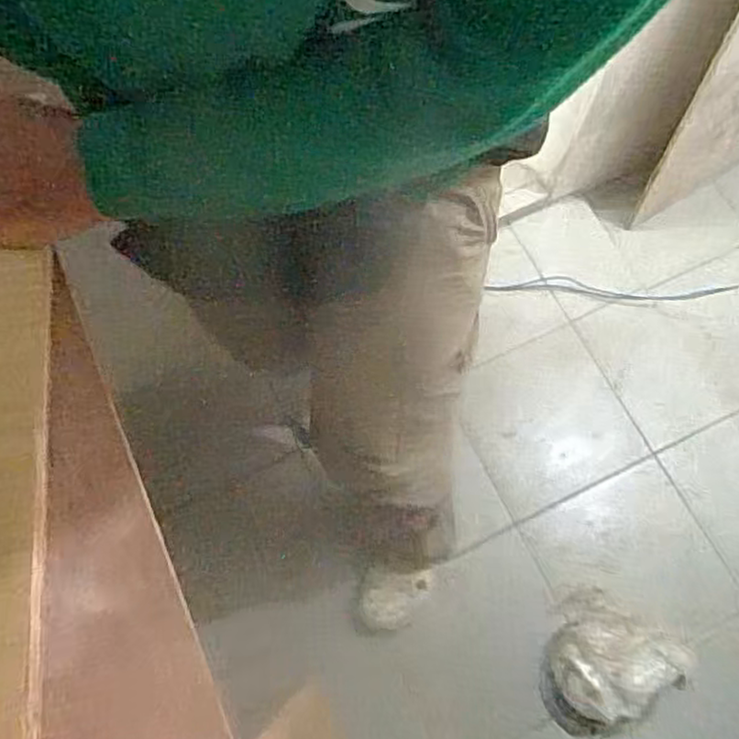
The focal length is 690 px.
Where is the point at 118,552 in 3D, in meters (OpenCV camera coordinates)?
(-0.146, 0.106, 0.407)

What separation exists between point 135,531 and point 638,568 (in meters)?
1.09

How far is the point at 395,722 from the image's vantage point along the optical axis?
4.042ft

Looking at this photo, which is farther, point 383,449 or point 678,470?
point 678,470

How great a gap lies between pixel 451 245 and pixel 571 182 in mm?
968

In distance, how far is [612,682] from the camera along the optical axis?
3.920 ft

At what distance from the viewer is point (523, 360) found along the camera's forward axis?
1.39 meters

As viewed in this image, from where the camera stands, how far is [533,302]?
1406 mm

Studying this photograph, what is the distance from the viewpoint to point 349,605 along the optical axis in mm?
1282

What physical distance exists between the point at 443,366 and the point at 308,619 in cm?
78.4

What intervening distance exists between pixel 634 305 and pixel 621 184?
0.825 ft

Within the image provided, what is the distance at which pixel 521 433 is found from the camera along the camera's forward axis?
135.3cm

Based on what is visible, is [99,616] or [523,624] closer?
[99,616]

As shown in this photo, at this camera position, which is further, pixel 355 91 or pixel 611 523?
pixel 611 523

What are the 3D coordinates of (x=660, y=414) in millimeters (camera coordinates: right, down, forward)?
(563, 87, 1353)

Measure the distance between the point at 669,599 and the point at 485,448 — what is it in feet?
1.36

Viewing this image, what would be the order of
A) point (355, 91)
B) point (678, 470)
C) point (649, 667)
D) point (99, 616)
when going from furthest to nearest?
point (678, 470) → point (649, 667) → point (99, 616) → point (355, 91)

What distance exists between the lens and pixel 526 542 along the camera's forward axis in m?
1.30

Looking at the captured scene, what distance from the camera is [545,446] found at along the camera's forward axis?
1341 millimetres

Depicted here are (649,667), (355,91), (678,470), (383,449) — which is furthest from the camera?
(678,470)

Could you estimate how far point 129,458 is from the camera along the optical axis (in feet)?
1.39

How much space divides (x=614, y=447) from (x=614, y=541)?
0.560 ft

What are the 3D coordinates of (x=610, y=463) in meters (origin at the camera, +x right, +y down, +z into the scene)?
(0.453, 0.176, 1.318)
